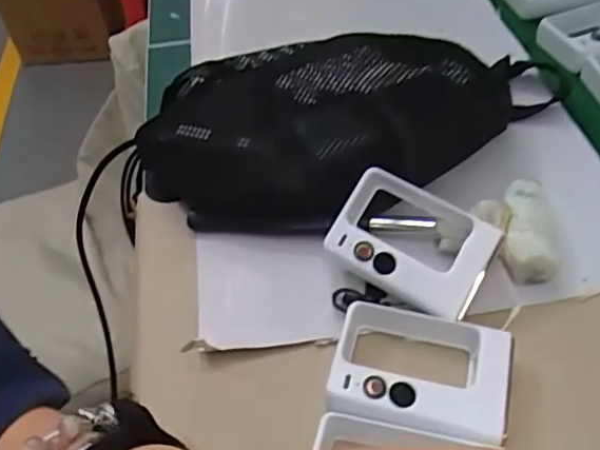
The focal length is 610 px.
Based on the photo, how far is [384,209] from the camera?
42.0 cm

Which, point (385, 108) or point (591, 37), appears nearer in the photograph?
point (385, 108)

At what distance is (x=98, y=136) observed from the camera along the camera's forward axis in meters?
1.191

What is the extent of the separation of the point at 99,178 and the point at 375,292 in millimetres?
246

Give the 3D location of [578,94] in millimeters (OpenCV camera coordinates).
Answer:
(240, -113, 513)

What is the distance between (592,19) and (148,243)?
1.617ft

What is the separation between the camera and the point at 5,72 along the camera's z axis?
216.0 centimetres

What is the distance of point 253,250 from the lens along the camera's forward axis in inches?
16.86

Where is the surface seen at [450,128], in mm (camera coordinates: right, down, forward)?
(106, -68, 421)

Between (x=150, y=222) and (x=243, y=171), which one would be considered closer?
(x=243, y=171)

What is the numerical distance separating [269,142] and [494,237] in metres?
0.162

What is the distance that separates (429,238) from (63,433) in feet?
0.900

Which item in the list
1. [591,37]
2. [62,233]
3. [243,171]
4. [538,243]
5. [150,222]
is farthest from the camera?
[62,233]

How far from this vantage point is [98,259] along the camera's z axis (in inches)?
21.48

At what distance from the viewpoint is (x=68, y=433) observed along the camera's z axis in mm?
212

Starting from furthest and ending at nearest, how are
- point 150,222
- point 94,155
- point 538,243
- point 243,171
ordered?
point 94,155
point 150,222
point 243,171
point 538,243

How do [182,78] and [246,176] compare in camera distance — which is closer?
[246,176]

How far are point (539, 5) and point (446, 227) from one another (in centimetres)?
37.4

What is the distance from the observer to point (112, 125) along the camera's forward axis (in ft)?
3.734

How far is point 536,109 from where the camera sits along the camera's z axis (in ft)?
1.675

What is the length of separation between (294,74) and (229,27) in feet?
1.637

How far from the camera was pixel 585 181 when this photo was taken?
18.99 inches

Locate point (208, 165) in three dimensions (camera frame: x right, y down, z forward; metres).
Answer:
(-0.064, -0.041, 0.429)
